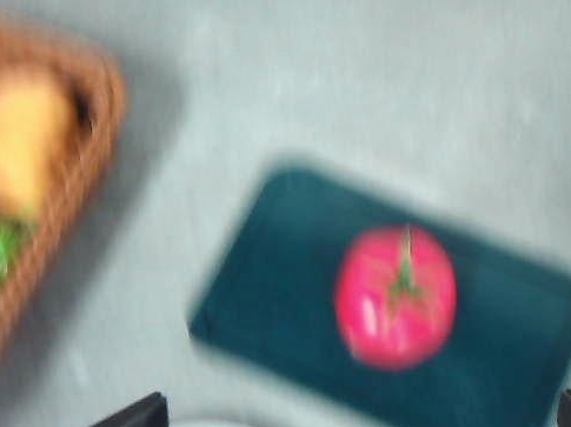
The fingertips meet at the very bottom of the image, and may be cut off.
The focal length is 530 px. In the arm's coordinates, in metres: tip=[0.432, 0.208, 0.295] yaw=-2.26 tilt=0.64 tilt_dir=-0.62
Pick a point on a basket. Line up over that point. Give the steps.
Basket: pixel (87, 69)
Spot straight below the gripper: (376, 418)
Offset right in the image ≈ -0.195 m
Offset up in the image ≈ 0.224 m
Image right, in the arm's axes = (cos(yaw), sin(yaw)) = (cos(-2.26), sin(-2.26)) = (-0.636, -0.772)
Image up, in the arm's axes = (-sin(yaw), cos(yaw)) = (0.772, -0.636)
Move = offset right × image right + offset up × image up = -0.195 × (-0.636, -0.772) + 0.224 × (0.772, -0.636) = (0.297, 0.008) m
Target = tip + move = (0.432, 0.208) + (0.297, 0.008) = (0.729, 0.216) m
Length of the move = √(0.297² + 0.008²) = 0.297 m
Lined up already (within 0.02 m)? 0.297 ≥ 0.02, so no
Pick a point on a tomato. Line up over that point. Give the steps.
Tomato: pixel (396, 293)
Spot straight below the gripper: (376, 418)
Offset right in the image ≈ 0.012 m
Offset up in the image ≈ 0.073 m
Image right, in the arm's axes = (cos(yaw), sin(yaw)) = (cos(-2.26), sin(-2.26)) = (-0.636, -0.772)
Image up, in the arm's axes = (-sin(yaw), cos(yaw)) = (0.772, -0.636)
Move = offset right × image right + offset up × image up = 0.012 × (-0.636, -0.772) + 0.073 × (0.772, -0.636) = (0.049, -0.056) m
Target = tip + move = (0.432, 0.208) + (0.049, -0.056) = (0.481, 0.152) m
Length of the move = √(0.049² + (-0.056)²) = 0.074 m
Lined up already (within 0.02 m)? 0.074 ≥ 0.02, so no
